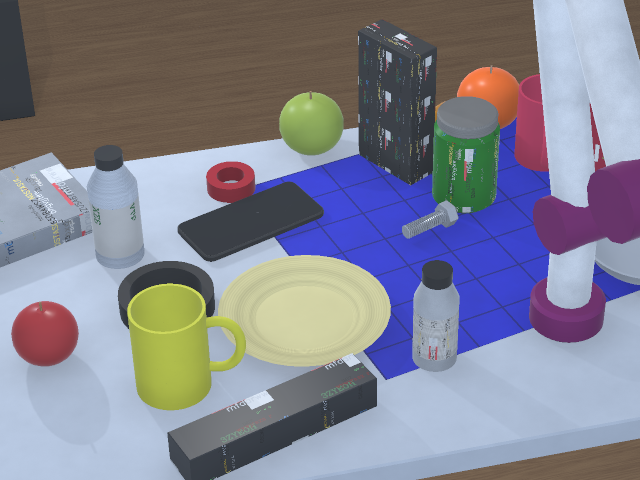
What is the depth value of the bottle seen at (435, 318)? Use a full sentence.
The range from the camera to the bottle seen at (435, 318) is 1.56 m.
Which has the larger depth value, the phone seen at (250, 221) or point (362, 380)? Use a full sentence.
Between the phone seen at (250, 221) and point (362, 380), the object deeper in the scene is the phone seen at (250, 221).
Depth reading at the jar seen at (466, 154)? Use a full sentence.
From the viewpoint of this photo, the jar seen at (466, 154) is 1.75 m away.
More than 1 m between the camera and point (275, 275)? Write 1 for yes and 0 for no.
1
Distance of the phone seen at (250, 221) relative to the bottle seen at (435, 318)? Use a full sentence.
Taking depth into account, the bottle seen at (435, 318) and the phone seen at (250, 221) are 0.32 m apart.
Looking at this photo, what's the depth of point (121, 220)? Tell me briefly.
The distance from the camera to point (121, 220) is 1.70 m.
